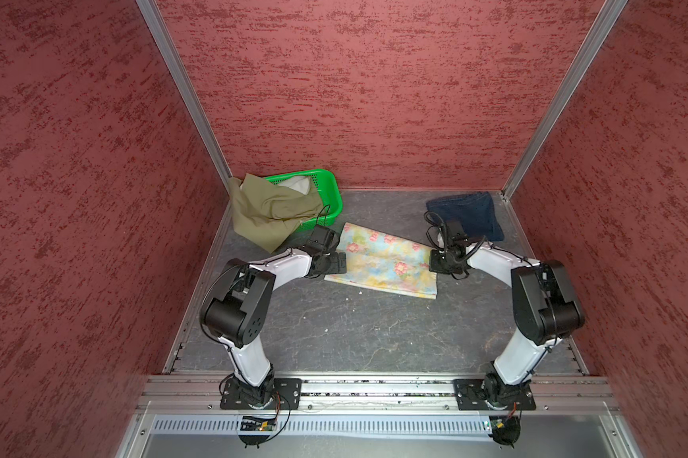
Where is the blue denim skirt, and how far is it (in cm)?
(479, 216), 111.0 cm
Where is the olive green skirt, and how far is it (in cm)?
(266, 212), 114.1 cm
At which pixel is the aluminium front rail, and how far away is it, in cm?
(323, 393), 76.6 cm
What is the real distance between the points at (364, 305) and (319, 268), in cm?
24.3
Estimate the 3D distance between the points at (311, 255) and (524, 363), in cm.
50.5
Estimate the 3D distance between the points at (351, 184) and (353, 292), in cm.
50.1
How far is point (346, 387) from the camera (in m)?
0.78
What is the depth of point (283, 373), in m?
0.80
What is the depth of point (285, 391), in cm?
75.3
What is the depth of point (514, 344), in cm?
59.4
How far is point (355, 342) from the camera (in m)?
0.84
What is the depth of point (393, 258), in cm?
100.8
